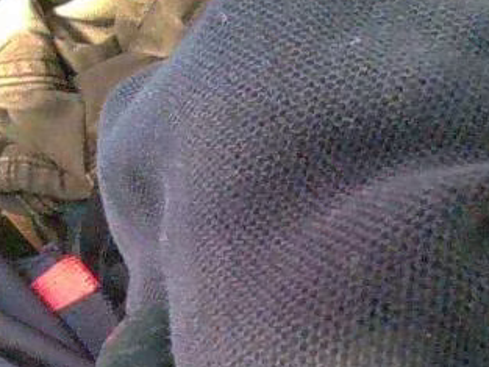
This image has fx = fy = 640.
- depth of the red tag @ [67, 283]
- It's roughly 217 mm from the lens.
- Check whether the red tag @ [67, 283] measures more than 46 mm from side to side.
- Nope
